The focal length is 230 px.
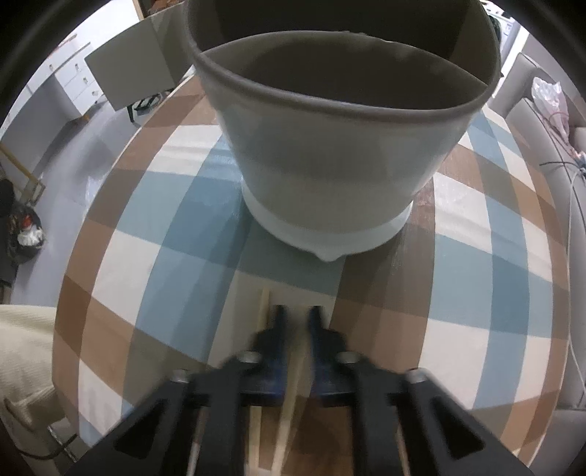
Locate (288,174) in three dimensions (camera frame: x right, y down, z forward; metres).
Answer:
(-0.003, -0.027, 0.074)

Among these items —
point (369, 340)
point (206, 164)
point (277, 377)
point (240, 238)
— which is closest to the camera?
point (277, 377)

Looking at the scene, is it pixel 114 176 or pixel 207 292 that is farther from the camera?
pixel 114 176

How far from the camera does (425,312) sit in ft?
0.417

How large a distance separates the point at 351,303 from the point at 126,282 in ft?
0.532

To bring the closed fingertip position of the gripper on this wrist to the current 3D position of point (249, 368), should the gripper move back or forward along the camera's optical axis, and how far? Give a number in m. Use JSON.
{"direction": "back", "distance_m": 0.056}

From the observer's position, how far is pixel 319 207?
9.0 cm

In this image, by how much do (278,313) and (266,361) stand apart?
1.49 inches

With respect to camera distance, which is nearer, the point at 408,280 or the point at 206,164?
the point at 408,280

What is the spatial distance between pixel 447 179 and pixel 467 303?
4.24 inches

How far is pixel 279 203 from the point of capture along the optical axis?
99 millimetres

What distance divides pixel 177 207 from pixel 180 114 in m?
0.133

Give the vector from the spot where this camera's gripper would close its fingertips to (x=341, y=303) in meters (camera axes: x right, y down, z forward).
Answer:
(0.024, -0.008, 0.001)

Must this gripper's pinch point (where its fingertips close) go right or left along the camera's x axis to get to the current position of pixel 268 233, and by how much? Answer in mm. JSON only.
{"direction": "left", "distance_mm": 21}

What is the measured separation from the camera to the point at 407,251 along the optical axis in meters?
0.140

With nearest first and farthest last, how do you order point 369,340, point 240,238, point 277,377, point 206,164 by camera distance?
1. point 277,377
2. point 369,340
3. point 240,238
4. point 206,164

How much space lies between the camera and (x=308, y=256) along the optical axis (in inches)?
5.48

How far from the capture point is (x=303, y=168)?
0.068 meters

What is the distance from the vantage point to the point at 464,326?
0.123m

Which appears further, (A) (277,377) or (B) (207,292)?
(B) (207,292)

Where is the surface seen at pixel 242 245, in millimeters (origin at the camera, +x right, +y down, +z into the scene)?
(-36, -6, 142)

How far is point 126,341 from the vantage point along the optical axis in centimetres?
12.0

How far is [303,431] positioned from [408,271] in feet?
0.399

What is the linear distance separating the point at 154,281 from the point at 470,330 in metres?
0.227

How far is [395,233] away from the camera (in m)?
0.132

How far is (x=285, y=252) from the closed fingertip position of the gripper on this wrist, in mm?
41

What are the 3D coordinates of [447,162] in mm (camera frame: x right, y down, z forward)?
(141, -88, 168)
